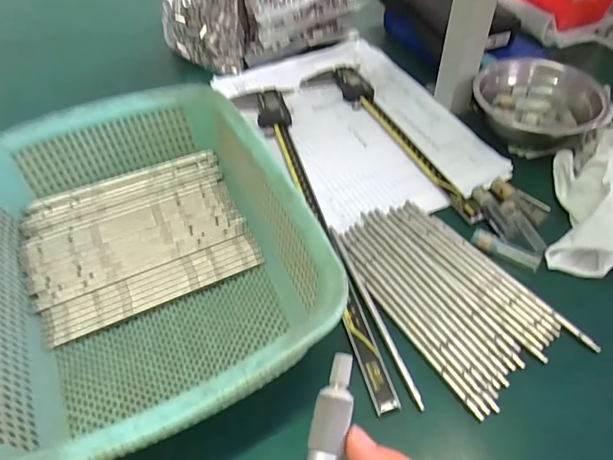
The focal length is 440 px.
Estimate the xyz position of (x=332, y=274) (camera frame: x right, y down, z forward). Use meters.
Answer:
(0.016, 0.027, 0.263)

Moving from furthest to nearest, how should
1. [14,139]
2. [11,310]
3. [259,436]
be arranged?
[14,139] > [11,310] > [259,436]

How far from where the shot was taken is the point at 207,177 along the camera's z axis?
418mm

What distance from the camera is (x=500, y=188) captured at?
0.397 meters

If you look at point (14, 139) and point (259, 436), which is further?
point (14, 139)

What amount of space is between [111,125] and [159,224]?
10.5 centimetres

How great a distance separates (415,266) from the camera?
351 mm

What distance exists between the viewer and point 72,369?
31.8 cm

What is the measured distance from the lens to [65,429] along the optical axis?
290mm

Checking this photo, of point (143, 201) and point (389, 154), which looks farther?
point (389, 154)

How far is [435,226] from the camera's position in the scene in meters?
0.379

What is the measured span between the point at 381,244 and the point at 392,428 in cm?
14.4

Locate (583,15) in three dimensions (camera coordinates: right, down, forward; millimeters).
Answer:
(350, -271, 534)

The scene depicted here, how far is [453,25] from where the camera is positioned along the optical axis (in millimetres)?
417

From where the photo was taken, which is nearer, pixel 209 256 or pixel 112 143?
pixel 209 256

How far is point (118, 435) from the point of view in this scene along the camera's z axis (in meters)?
0.210

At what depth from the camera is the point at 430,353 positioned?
0.308 m

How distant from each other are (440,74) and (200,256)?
0.308 meters

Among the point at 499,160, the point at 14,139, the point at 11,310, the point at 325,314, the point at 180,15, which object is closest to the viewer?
the point at 325,314

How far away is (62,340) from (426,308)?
0.866ft

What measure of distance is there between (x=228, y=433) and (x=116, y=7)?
1056 millimetres

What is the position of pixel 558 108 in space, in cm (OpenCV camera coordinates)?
(25.8, -12.4, 43.4)

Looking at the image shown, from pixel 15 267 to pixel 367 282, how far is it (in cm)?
27.3
